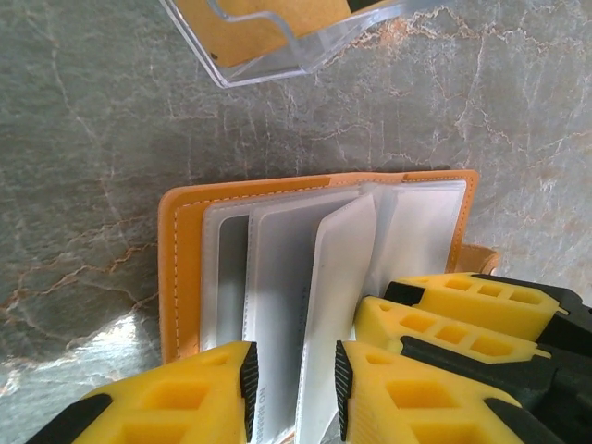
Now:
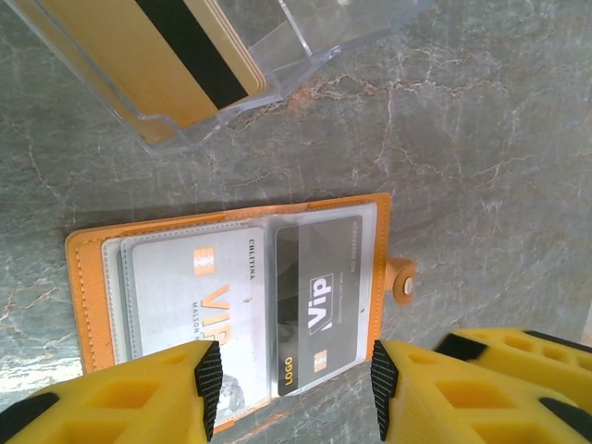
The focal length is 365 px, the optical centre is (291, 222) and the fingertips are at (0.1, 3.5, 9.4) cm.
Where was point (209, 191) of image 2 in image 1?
[283, 143]
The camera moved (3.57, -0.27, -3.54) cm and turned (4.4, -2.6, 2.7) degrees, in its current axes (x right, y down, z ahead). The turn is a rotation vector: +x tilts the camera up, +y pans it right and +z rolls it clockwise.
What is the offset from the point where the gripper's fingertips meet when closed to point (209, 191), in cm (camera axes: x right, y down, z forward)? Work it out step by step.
Match in image 1: (283, 143)
Lens distortion: small
With the camera's turn undone = (283, 143) rotated by (-4.4, 2.6, -2.7) degrees = (297, 172)
Shift in x = 297 - 209 = 88 px
Pixels from centre = 297 - 291 = 6 px
Depth = (focal length * move right - pixels from centre * move ahead) / shift = (365 * 3.57 - 6 * (-3.54)) / 88 = (1303.05 - (-21.24)) / 88 = 1324.29 / 88 = 15.0 cm
Right of the camera = (x - centre x) * depth / focal length = (209 - 291) * 15.0 / 365 = -3.4 cm
Down from the camera = (y - centre y) * depth / focal length = (191 - 222) * 15.0 / 365 = -1.3 cm
Offset = (right, down, depth) - fingertips = (-3.4, -1.3, 15.0) - (0.1, 3.5, 9.4) = (-3.5, -4.8, 5.6) cm
If I closed now, would that point be between the fingertips? no
